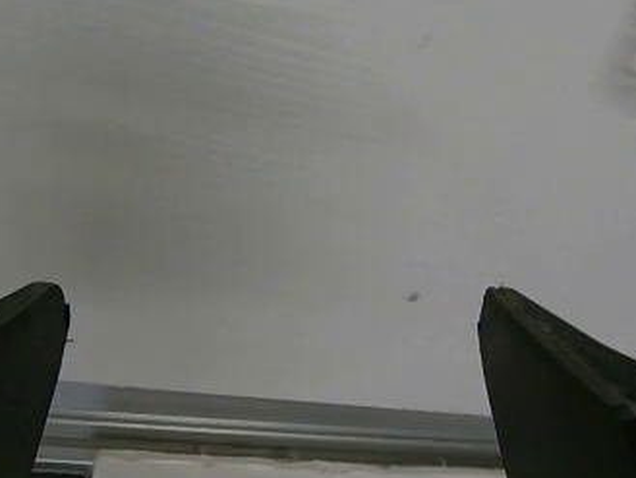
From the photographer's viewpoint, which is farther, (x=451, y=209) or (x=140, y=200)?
(x=451, y=209)

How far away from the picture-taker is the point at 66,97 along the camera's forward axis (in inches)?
11.95

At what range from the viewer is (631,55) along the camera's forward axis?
342mm

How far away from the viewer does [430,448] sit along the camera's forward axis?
1.488 feet

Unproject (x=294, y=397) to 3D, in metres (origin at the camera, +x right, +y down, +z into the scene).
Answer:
(-0.013, 0.085, 0.411)

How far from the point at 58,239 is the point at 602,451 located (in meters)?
0.288

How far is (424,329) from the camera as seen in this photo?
40.2 cm

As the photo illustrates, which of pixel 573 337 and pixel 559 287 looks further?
pixel 559 287

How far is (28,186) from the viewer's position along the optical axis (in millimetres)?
320

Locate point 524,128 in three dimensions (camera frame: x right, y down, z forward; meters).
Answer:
(0.095, -0.051, 0.351)

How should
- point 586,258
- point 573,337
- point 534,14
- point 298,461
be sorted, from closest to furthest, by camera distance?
point 573,337 < point 534,14 < point 586,258 < point 298,461

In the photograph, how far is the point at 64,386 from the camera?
0.379 metres

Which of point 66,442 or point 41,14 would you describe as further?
point 66,442

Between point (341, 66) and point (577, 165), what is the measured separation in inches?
5.11

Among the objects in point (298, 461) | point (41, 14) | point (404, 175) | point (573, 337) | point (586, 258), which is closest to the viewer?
point (573, 337)

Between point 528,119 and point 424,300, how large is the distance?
10.5 centimetres

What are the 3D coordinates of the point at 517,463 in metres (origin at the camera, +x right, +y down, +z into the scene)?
(0.032, 0.036, 0.125)

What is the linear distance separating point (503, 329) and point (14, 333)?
3.25 inches

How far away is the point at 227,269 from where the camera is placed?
0.360m

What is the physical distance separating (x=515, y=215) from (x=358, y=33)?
4.93 inches

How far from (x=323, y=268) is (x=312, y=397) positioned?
84 millimetres

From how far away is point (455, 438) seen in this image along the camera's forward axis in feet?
1.484

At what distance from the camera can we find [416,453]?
454mm
